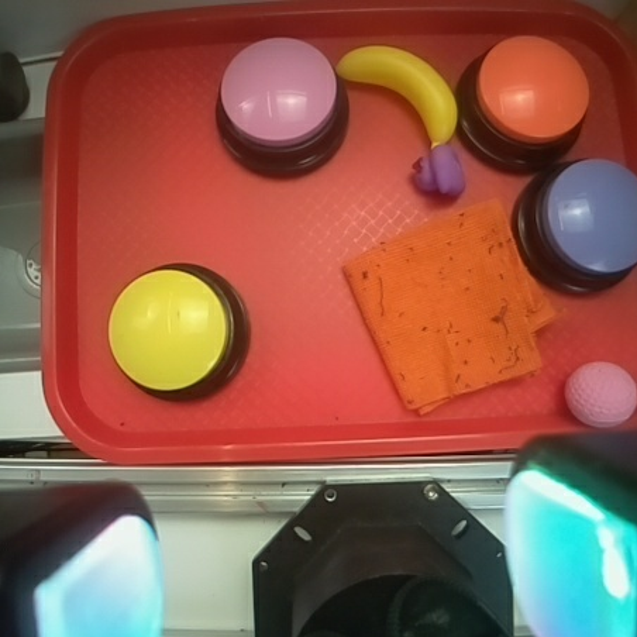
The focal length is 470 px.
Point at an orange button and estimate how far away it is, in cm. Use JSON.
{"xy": [523, 96], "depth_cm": 27.9}
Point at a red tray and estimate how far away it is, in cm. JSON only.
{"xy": [135, 198], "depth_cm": 30.9}
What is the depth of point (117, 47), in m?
0.310
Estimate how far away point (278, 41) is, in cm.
28.2
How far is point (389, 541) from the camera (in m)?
0.244
